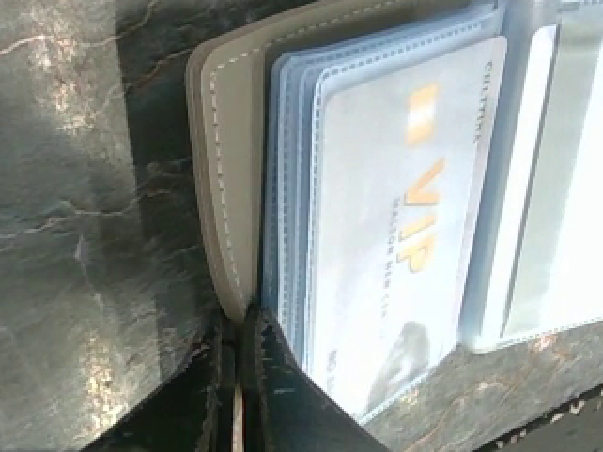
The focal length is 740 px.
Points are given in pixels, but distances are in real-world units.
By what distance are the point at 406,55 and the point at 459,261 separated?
6.1cm

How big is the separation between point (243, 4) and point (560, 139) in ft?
0.274

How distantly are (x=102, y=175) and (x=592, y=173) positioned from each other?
11.9 centimetres

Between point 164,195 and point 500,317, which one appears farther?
point 500,317

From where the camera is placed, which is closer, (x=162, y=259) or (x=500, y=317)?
(x=162, y=259)

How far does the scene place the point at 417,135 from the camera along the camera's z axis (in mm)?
146

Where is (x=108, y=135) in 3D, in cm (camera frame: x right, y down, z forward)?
(-3.4, -1.6, 12.7)

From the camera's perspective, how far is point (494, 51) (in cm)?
15.5

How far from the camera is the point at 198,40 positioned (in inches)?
5.09

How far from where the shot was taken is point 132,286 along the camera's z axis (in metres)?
0.144

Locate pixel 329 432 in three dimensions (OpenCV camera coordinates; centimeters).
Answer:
(0.3, 2.4, 8.7)

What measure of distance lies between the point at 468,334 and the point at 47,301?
4.30 inches

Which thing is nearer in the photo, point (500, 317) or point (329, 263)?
point (329, 263)

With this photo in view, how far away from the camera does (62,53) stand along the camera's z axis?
11.6 centimetres

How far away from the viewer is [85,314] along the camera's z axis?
14.1cm

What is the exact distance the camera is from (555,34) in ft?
0.519

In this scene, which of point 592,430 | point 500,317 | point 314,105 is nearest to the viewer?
point 314,105

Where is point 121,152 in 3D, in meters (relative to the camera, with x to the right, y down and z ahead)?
(-0.032, -0.013, 0.130)

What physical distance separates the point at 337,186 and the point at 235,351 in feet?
0.115

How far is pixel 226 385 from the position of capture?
4.11 inches

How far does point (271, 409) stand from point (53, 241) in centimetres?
5.9

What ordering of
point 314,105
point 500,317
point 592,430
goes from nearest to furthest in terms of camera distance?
1. point 314,105
2. point 500,317
3. point 592,430

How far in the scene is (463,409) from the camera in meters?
0.243
